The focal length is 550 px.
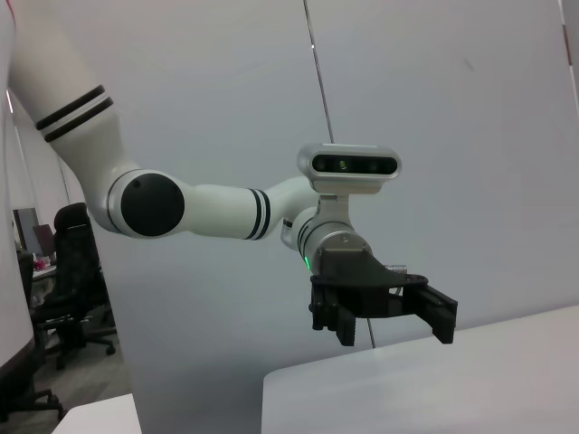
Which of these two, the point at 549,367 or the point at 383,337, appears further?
the point at 383,337

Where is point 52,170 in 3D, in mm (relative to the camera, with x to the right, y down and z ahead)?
(-1746, -346, 3978)

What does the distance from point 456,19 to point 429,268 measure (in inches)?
15.75

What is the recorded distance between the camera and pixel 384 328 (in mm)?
917

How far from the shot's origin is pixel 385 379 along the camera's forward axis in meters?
0.772

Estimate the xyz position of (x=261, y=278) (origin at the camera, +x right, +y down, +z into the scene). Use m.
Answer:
(-0.057, 0.099, 0.893)

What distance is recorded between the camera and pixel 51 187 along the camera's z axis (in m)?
3.970

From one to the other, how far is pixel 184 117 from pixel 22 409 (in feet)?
6.786

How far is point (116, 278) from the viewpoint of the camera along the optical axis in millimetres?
873

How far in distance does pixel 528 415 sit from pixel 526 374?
0.112 meters

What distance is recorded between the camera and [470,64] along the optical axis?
880 millimetres

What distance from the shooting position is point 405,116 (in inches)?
34.69

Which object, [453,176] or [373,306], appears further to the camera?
[453,176]

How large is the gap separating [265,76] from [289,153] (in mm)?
124

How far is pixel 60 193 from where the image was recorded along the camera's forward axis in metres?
3.997

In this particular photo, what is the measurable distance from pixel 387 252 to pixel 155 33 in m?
0.502

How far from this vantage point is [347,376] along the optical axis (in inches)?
31.79

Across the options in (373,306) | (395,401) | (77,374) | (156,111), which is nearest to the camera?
(373,306)

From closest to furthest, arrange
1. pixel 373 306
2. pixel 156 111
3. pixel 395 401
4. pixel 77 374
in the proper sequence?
pixel 373 306, pixel 395 401, pixel 156 111, pixel 77 374

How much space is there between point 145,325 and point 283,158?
34.8cm

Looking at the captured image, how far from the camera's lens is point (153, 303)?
882 mm

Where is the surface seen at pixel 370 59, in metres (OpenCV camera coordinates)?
(0.118, -0.251, 0.867)

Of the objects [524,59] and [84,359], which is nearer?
[524,59]
